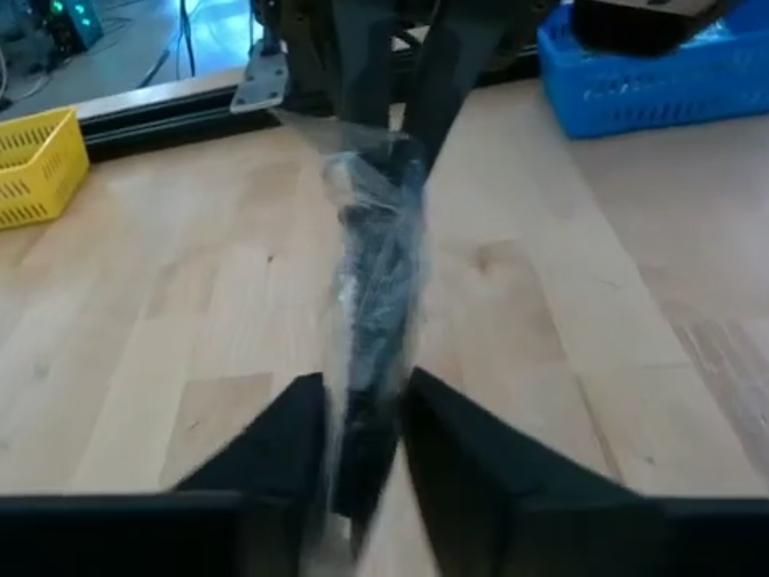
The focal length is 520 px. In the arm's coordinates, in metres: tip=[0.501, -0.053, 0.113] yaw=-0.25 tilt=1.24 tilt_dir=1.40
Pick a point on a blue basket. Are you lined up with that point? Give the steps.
Blue basket: at (734, 74)
Where the gripper would land if it went straight down: (358, 384)
Gap right in the image: about 0.236 m
Gap up in the image: about 0.249 m
Image right, in the arm's axes = (cos(yaw), sin(yaw)) = (cos(-0.25), sin(-0.25)) = (0.969, -0.247)
Image up, in the arm's axes = (-sin(yaw), cos(yaw)) = (0.247, 0.969)
Move = gap right * image right + gap up * image up = 0.236 * (0.969, -0.247) + 0.249 * (0.247, 0.969) = (0.290, 0.183) m
Target = tip + move = (0.501, -0.053) + (0.290, 0.183) = (0.791, 0.130) m
Distance to move = sqrt(0.290^2 + 0.183^2) = 0.343 m
Lined up (within 0.02 m)? 0.343 >= 0.02, so no
